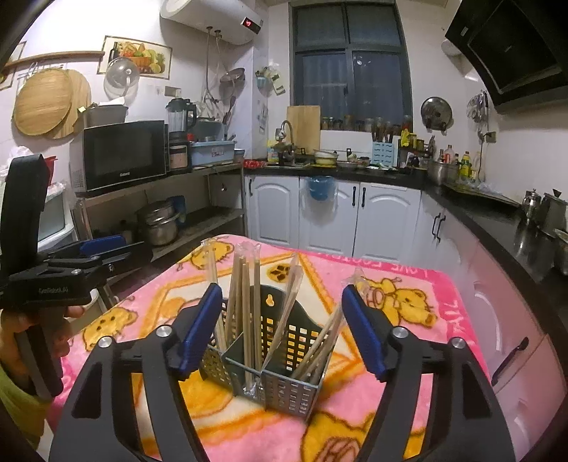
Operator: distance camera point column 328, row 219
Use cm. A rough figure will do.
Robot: ~146 cm
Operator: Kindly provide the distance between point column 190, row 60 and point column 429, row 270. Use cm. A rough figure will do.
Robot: ~197 cm
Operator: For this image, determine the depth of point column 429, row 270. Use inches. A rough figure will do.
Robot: ~21 in
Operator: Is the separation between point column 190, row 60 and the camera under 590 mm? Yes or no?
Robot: no
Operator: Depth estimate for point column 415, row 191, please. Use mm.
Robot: ~1152 mm
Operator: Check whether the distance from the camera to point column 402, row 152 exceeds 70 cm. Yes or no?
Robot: yes
